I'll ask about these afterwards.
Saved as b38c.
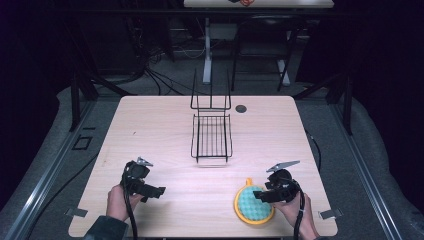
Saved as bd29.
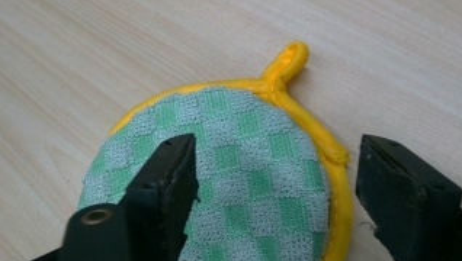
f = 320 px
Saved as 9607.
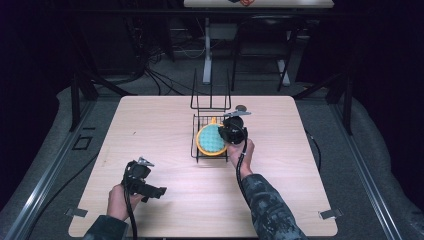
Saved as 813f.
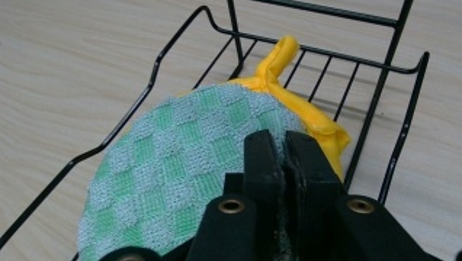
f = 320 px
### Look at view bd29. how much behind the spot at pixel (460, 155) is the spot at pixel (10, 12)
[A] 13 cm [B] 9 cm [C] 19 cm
[B]

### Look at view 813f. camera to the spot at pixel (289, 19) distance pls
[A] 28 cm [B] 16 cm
[A]

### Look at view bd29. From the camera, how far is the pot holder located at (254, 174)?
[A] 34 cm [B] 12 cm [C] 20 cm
[B]

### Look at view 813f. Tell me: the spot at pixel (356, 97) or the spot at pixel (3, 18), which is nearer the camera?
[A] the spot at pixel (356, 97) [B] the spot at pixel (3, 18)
[A]

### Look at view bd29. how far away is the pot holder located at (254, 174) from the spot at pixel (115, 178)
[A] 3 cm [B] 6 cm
[B]

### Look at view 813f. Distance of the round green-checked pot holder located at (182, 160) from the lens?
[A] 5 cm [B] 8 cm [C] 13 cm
[C]

